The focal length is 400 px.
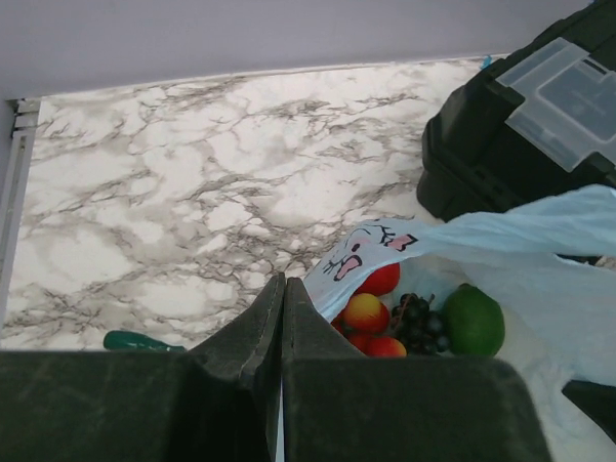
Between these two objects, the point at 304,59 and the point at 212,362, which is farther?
the point at 304,59

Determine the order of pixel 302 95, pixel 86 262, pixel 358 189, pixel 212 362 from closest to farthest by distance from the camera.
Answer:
pixel 212 362
pixel 86 262
pixel 358 189
pixel 302 95

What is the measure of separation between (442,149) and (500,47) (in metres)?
0.400

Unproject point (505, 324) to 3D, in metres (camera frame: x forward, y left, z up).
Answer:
(0.423, -0.209, -0.099)

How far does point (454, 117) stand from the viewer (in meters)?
0.413

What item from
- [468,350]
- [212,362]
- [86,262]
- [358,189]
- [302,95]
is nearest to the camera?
[212,362]

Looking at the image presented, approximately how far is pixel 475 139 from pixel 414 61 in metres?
0.339

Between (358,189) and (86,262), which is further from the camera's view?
(358,189)

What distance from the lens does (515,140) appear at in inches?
14.45

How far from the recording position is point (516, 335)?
0.421 m

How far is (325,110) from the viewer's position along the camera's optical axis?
61.9 cm

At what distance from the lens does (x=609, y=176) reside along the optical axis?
32.6cm

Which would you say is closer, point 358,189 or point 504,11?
point 358,189

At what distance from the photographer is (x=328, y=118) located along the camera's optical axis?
2.008ft

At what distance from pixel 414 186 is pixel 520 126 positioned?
21.1cm

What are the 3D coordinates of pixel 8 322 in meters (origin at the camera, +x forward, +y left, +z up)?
(0.451, 0.344, -0.105)

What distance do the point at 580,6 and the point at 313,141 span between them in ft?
1.639

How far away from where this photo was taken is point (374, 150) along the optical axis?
1.931 ft

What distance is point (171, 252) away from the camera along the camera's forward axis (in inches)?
19.67

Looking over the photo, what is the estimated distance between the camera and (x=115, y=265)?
0.488 m

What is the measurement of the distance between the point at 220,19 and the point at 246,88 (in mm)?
103

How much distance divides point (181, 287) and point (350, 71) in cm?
43.6

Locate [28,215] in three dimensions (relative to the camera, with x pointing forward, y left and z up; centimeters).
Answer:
(51.4, 36.5, 2.0)
